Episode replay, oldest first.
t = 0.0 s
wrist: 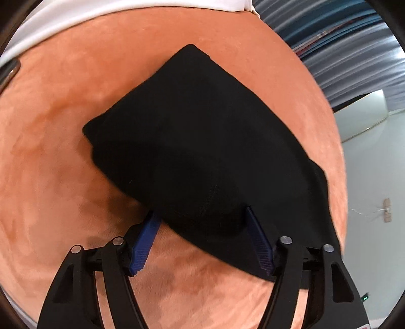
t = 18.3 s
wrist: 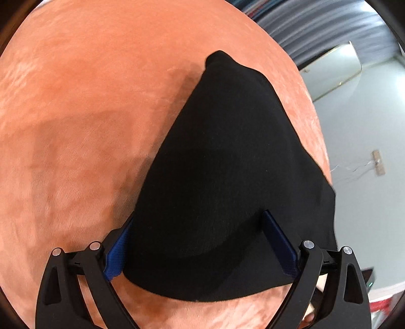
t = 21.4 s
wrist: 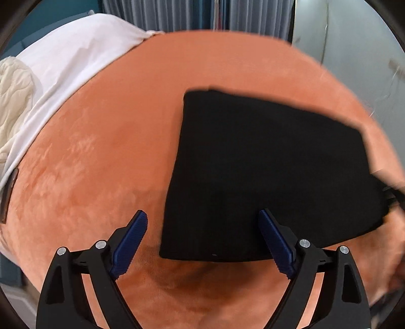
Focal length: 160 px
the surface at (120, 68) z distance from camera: 43 cm
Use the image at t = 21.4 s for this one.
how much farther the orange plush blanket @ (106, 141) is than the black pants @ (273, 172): 6 cm
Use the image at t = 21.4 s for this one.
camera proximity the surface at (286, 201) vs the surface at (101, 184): the surface at (286, 201)
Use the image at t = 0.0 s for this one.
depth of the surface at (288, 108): 31 cm
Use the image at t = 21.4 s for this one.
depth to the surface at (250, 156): 15 cm
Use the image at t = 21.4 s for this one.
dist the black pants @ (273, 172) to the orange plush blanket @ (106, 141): 23 cm
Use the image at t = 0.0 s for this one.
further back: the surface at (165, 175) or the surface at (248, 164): the surface at (248, 164)
